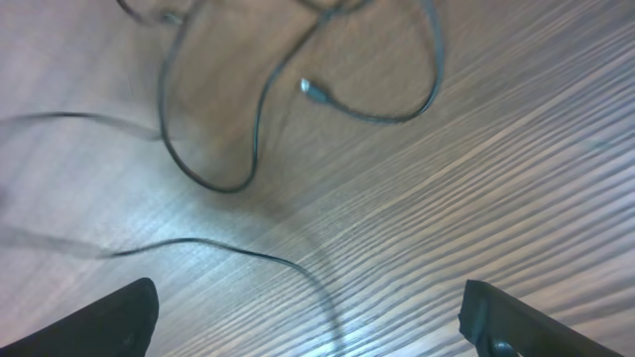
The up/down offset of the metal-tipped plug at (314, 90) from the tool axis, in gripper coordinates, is 3 cm up.
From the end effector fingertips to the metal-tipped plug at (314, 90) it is 19 cm.
